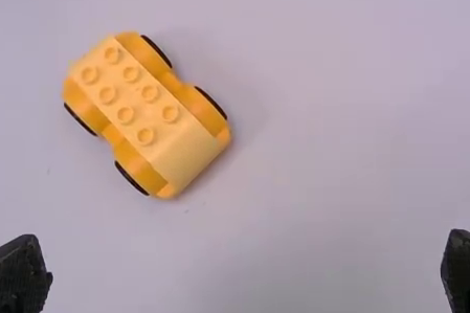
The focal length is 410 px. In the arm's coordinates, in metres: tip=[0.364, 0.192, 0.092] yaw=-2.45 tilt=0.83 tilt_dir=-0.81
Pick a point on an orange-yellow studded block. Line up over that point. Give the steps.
Orange-yellow studded block: pixel (163, 128)
Spot straight below the gripper: (265, 263)
Gap right in the image ≈ -0.047 m
Gap up in the image ≈ 0.062 m
Image right, in the arm's axes = (cos(yaw), sin(yaw)) = (cos(-2.45), sin(-2.45)) = (-0.770, -0.638)
Image up, in the arm's axes = (-sin(yaw), cos(yaw)) = (0.638, -0.770)
Move = gap right × image right + gap up × image up = -0.047 × (-0.770, -0.638) + 0.062 × (0.638, -0.770) = (0.076, -0.018) m
Goal = tip + move = (0.364, 0.192) + (0.076, -0.018) = (0.440, 0.174) m
Length of the move = √(0.076² + (-0.018)²) = 0.078 m
Lined up before moving (within 0.02 m)? 0.078 ≥ 0.02, so no
